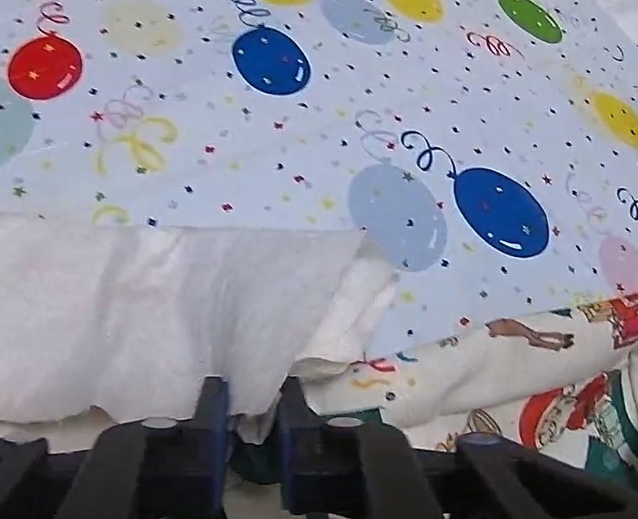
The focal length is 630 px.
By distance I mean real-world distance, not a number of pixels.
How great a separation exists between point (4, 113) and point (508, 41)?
0.939ft

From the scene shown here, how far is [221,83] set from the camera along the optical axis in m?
0.27

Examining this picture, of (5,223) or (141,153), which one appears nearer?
(5,223)

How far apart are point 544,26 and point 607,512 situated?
374mm

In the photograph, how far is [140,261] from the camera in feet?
0.69

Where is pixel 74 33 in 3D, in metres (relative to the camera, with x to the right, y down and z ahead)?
(-0.114, -0.108, 0.269)

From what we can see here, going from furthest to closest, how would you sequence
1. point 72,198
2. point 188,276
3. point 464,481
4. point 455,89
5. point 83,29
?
point 455,89, point 83,29, point 72,198, point 188,276, point 464,481

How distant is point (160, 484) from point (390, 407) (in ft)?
0.30

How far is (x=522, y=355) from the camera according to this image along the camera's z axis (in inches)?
6.99

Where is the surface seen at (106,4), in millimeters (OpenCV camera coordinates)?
(-104, -128, 284)

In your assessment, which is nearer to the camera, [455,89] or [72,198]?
[72,198]

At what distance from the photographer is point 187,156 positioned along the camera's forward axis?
25.0cm

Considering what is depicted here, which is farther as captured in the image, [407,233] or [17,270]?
[407,233]

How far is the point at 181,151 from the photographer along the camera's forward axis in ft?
0.82

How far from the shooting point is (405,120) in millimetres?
294

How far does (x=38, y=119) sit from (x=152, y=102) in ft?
0.17

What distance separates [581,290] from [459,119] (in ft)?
0.34

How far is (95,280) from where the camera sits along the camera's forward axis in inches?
8.07

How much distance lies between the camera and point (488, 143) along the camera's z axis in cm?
30.3

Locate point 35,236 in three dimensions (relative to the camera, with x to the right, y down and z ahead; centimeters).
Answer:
(-10.3, -0.8, 21.2)

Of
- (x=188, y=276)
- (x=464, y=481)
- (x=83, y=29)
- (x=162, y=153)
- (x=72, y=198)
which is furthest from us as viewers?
(x=83, y=29)

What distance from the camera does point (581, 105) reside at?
1.133ft

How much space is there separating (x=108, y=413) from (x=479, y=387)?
0.11 meters
